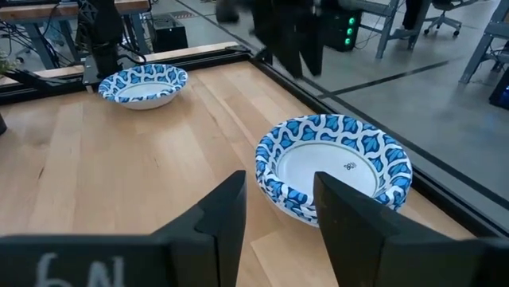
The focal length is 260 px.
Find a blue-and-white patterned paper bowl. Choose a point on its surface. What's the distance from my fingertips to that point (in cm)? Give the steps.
Where the fingertips would meet: at (278, 186), depth ≈ 10.9 cm
Blue-and-white patterned paper bowl: at (331, 143), depth ≈ 39.4 cm
Forward = object depth - fingertip depth = 39.4 - 10.9 = 28.5 cm
Right of the fingertips ≈ 10.8 cm
Down from the fingertips ≈ -1.6 cm
Total distance = sqrt(forward^2 + right^2 + down^2) = sqrt(28.5^2 + 10.8^2 + (-1.6)^2) = 30.5 cm
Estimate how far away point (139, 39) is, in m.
1.959
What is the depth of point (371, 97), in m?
2.330
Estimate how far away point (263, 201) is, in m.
0.345
